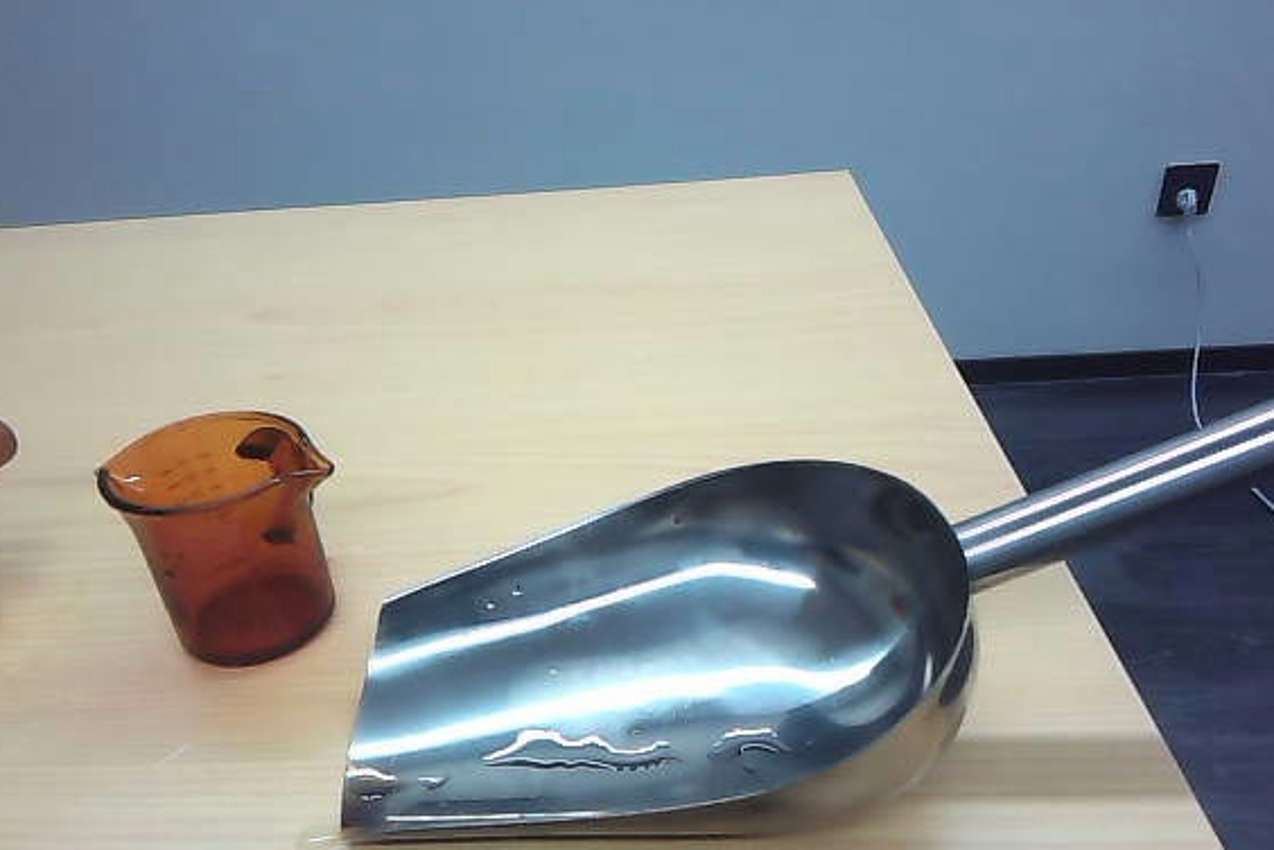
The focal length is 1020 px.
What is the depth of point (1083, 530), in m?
0.259
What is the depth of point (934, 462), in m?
0.394
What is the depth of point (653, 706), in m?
0.279
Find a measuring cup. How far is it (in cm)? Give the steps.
Location: (220, 552)
Opposite edges: (185, 421), (304, 640)
Apparent span = sqrt((304 - 185)^2 + (640 - 421)^2) = 249 px
True span: about 7.9 cm
Depth = focal length * true span / apparent span = 1020 * 7.9 / 249 = 32.4 cm
